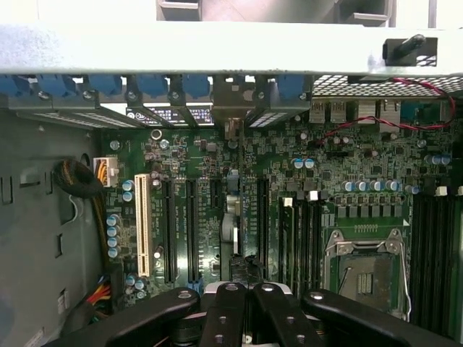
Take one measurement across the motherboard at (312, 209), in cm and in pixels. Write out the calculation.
Actual span ≈ 31.1 cm
Edges: (107, 199), (453, 217)
Apparent span = √((453 - 107)² + (217 - 199)²) = 346 px
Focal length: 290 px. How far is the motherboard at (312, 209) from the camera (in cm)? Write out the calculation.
Depth = focal length · actual span / apparent span = 290 · 31.1 / 346 = 26.1 cm
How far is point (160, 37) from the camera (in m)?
0.092
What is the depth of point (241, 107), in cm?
13.3
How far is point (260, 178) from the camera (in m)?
0.249
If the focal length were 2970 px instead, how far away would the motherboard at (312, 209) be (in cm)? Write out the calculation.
Depth = focal length · actual span / apparent span = 2970 · 31.1 / 346 = 267.0 cm
